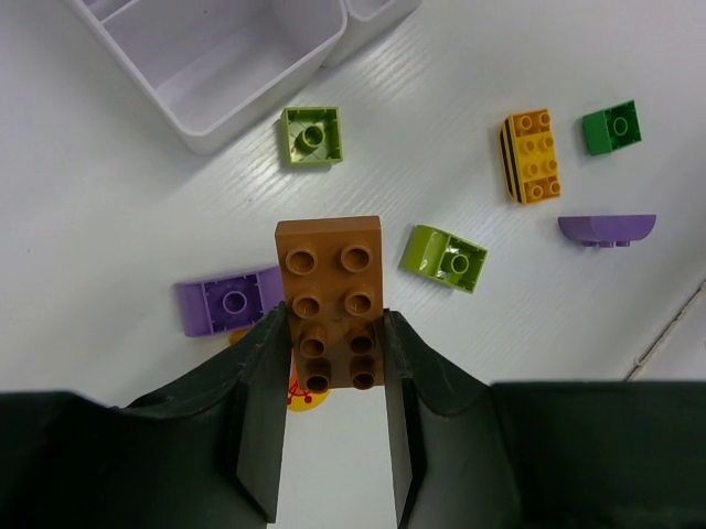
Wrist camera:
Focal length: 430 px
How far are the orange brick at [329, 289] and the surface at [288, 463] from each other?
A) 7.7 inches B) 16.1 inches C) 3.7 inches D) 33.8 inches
A
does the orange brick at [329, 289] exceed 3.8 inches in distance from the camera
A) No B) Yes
B
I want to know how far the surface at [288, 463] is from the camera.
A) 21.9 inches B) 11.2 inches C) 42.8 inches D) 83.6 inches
B
